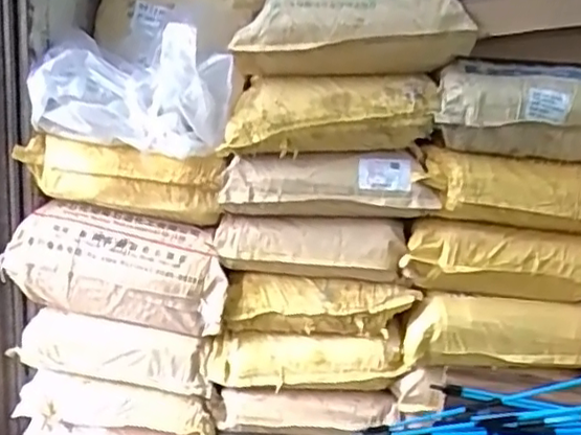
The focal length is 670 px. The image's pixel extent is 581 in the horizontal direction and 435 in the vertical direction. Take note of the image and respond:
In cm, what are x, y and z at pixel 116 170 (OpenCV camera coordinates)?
(-34.4, -9.2, 134.2)

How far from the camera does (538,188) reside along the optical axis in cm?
128.3

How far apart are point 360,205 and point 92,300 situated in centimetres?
59.2

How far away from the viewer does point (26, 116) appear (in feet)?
4.326

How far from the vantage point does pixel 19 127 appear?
1332 mm

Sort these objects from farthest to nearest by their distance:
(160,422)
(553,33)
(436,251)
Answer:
(160,422)
(436,251)
(553,33)

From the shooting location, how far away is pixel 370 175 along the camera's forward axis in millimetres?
1314

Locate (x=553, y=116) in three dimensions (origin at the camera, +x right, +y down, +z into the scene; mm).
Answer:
(495, -190, 1257)

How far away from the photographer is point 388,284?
54.04 inches

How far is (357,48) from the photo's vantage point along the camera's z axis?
1.243 metres

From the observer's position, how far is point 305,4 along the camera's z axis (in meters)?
1.272

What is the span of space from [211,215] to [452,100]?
525 mm

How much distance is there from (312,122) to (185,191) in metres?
0.279

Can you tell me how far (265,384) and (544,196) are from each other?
68.9 cm

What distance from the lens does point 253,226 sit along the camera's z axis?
4.493 feet

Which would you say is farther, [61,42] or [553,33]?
[61,42]

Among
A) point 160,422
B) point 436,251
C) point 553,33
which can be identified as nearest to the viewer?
point 553,33

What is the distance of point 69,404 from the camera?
4.777 feet

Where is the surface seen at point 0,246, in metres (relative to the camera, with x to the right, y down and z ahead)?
(-0.589, 0.059, 1.382)

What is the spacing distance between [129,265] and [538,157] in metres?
0.842

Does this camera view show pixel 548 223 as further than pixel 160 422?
No

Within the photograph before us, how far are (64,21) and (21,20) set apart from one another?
0.139 m

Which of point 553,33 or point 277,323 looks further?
point 277,323
